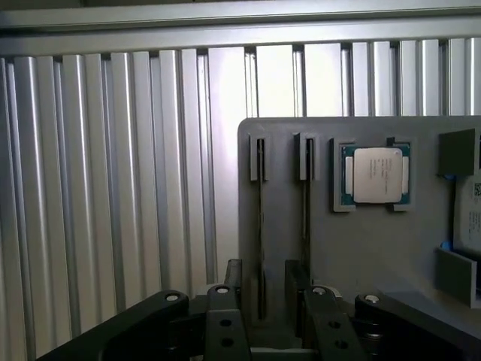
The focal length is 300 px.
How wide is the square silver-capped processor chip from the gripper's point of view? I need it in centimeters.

3.8 cm

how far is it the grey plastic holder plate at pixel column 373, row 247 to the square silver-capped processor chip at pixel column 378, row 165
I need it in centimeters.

6.8 cm

